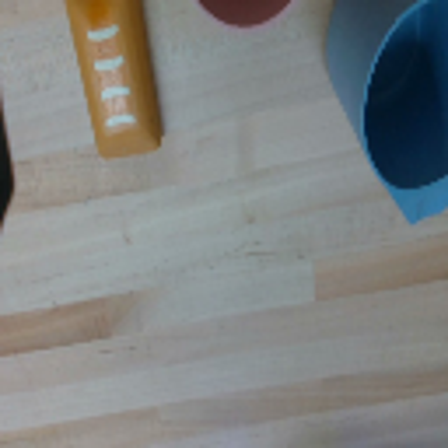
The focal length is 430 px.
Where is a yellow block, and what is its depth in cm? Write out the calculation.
Location: (113, 78)
Opposite edges: (84, 81), (153, 67)
Apparent size = √((153 − 84)² + (81 − 67)²) = 70 px
Physical size ≈ 4.7 cm
Depth = focal length × physical size / apparent size = 430 × 4.7 / 70 = 28.9 cm
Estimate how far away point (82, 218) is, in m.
0.358
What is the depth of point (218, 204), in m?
0.356
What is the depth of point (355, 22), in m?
0.273
